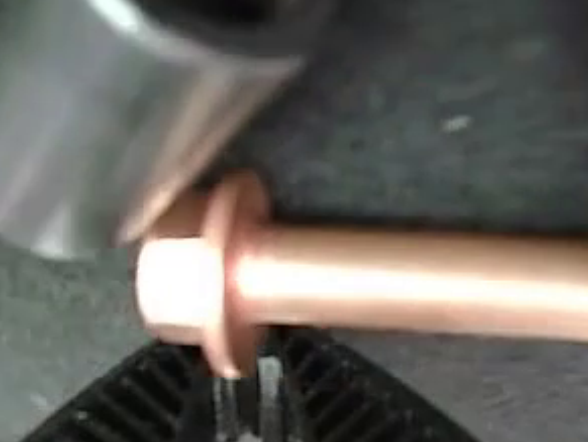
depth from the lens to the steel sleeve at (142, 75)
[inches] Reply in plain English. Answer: The scene depth at the steel sleeve at (142, 75) is 2.8 in.
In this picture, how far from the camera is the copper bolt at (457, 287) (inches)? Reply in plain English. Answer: The copper bolt at (457, 287) has a depth from the camera of 4.1 in.
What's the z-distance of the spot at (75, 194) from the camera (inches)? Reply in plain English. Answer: From where the picture was taken, the spot at (75, 194) is about 3.5 in away.
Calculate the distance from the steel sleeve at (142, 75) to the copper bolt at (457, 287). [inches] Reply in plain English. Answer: The distance from the steel sleeve at (142, 75) to the copper bolt at (457, 287) is 1.9 in.
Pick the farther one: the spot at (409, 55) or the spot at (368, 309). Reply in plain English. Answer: In this photo, of the spot at (409, 55) and the spot at (368, 309), the more distant one is the spot at (368, 309).
